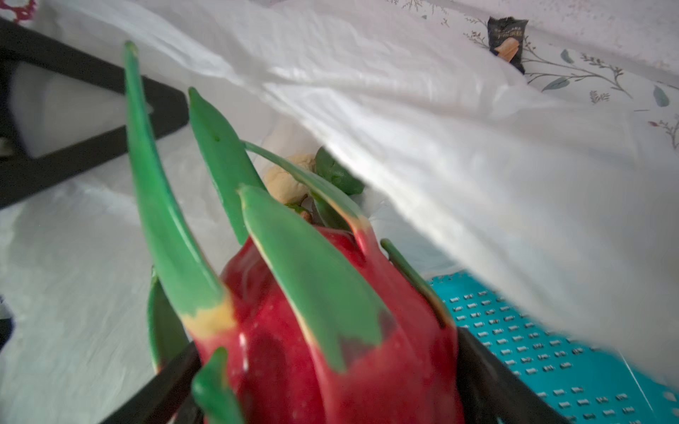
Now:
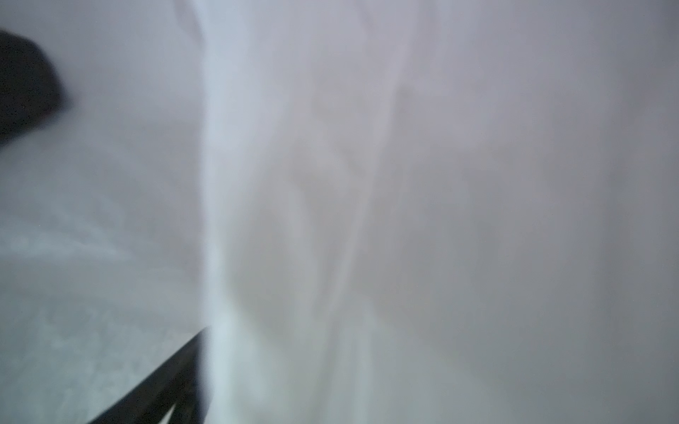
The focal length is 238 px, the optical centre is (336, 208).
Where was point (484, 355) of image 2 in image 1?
moved
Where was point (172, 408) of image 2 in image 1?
on the gripper
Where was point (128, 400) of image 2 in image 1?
on the gripper
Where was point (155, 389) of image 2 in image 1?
on the gripper
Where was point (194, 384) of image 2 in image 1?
on the gripper
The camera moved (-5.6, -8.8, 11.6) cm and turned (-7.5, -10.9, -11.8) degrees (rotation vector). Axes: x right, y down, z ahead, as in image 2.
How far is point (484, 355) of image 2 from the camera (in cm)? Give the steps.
Same point in image 1: it moved, so can't triangulate
Depth: about 7.8 cm
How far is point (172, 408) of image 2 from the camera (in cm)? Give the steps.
Same point in image 1: it moves with the camera, so can't triangulate
Depth: about 7.4 cm
